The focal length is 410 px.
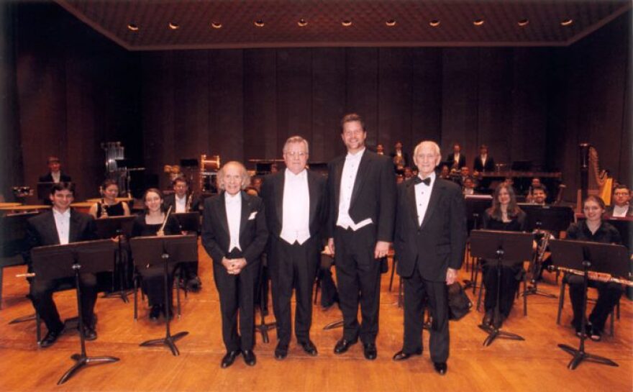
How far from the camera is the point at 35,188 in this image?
8.99m

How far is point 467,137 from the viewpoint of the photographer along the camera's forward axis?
1394 centimetres

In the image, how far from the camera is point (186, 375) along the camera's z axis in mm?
3039

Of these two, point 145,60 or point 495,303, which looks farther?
point 145,60

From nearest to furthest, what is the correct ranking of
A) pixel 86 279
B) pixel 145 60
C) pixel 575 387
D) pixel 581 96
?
pixel 575 387 → pixel 86 279 → pixel 581 96 → pixel 145 60

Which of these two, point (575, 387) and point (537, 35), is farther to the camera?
point (537, 35)

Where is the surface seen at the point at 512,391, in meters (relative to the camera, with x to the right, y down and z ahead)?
(1.35, 1.35, 2.84)

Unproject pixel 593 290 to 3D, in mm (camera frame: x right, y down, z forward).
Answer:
(3333, 1141, 4941)

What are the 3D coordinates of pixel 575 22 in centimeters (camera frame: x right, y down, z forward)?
(708, -473, 1123)

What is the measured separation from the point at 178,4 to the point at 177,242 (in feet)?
29.1

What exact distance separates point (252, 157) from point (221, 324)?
10.7 m

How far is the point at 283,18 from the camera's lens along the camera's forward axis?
11.2m

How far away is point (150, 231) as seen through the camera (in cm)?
444

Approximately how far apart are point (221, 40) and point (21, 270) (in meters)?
9.55

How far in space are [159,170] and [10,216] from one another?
1062 cm

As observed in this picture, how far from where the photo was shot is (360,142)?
10.5 ft

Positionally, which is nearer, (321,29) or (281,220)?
(281,220)

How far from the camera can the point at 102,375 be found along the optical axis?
3049 mm

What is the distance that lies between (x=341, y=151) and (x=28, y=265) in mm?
11222

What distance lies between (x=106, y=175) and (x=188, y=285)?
8358 mm

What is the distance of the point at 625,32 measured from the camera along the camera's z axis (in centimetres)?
985

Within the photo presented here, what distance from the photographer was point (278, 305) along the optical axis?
10.8ft

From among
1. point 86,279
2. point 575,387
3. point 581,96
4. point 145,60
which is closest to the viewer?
point 575,387
